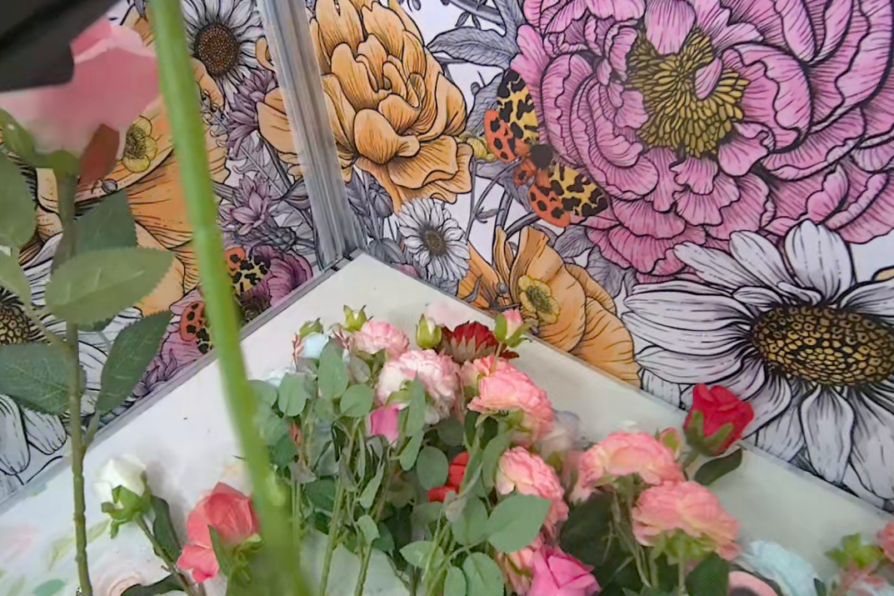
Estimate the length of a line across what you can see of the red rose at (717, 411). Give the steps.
True size: about 5.9 cm
Endpoints: (696, 448), (730, 392)
Size in the image = sqrt((730 - 696)^2 + (448 - 392)^2) = 66 px
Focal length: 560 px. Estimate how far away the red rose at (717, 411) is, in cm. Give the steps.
Depth = focal length * true size / size in the image = 560 * 5.9 / 66 = 50.1 cm
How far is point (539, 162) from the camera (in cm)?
56.7
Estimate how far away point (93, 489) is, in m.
0.540
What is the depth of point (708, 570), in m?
0.404
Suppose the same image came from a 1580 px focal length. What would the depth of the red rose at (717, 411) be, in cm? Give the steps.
Depth = focal length * true size / size in the image = 1580 * 5.9 / 66 = 141.2 cm
